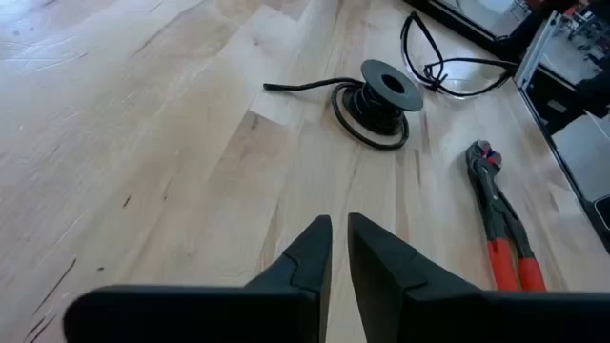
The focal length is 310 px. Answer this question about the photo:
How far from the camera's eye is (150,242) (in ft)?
0.517

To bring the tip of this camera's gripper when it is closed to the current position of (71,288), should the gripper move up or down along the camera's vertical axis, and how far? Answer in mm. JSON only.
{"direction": "down", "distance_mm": 31}

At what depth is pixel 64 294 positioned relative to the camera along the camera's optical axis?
13.1 cm

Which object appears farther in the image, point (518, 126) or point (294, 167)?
point (518, 126)

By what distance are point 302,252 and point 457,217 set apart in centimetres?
24.3

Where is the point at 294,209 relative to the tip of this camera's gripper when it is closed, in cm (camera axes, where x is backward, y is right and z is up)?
(-9.8, -1.9, -0.4)

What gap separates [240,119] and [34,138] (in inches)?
4.78

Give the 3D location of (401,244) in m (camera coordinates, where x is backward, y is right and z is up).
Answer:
(-0.079, 0.024, -0.018)

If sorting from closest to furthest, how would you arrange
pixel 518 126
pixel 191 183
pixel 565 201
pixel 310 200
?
pixel 191 183 → pixel 310 200 → pixel 565 201 → pixel 518 126

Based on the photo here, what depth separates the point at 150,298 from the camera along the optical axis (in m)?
0.035

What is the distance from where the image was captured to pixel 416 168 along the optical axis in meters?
0.293

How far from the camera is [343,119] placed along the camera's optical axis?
0.284m

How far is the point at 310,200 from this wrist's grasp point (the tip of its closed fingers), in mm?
108

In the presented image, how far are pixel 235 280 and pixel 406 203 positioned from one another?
0.156m

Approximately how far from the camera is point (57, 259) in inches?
5.40

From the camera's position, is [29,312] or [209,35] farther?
[209,35]

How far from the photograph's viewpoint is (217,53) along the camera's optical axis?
0.270m

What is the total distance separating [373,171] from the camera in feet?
0.862

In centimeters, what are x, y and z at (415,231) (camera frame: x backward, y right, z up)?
(-24.3, 8.5, -4.5)

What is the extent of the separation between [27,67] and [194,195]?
0.130 m

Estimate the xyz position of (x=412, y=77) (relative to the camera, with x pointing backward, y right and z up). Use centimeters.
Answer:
(-41.2, 14.1, 12.9)

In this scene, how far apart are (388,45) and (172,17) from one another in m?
0.295

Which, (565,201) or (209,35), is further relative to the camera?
(565,201)

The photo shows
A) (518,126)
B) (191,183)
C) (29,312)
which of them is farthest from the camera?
(518,126)

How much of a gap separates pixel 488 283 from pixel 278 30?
0.315 metres

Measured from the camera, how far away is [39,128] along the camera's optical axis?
16.8cm

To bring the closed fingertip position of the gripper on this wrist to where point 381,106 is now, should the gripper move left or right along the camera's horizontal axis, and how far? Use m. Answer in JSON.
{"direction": "right", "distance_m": 0.058}
